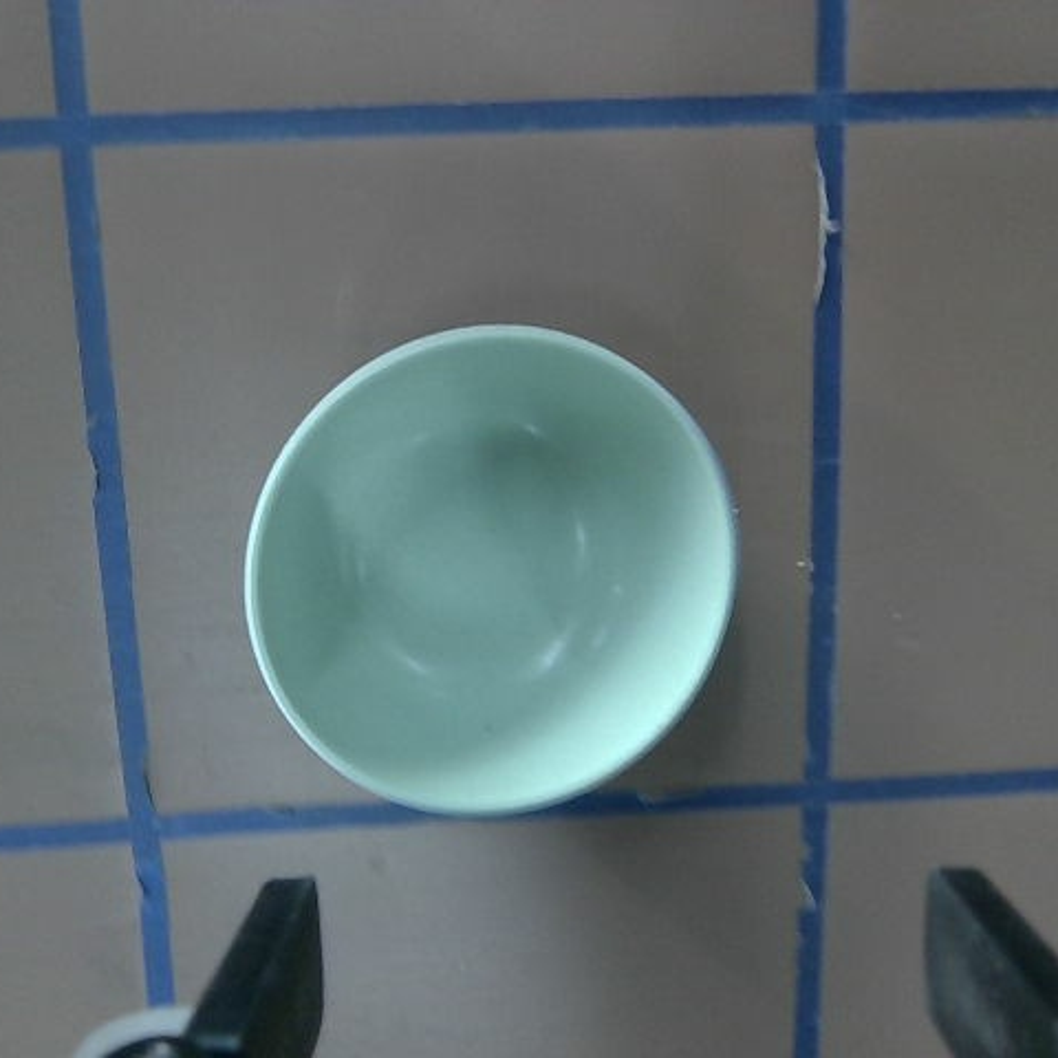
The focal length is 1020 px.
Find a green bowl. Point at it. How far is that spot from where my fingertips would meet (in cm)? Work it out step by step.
Where the fingertips would meet: at (616, 899), depth ≈ 16.0 cm
Green bowl: at (494, 538), depth ≈ 34.2 cm
Forward = object depth - fingertip depth = 34.2 - 16.0 = 18.2 cm
Right of the fingertips ≈ -2.7 cm
Down from the fingertips ≈ -5.6 cm
Distance = √(forward² + right² + down²) = √(18.2² + (-2.7)² + (-5.6)²) = 19.2 cm
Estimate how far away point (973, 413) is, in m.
0.350
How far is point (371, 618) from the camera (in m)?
0.338
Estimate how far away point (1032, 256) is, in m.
0.342
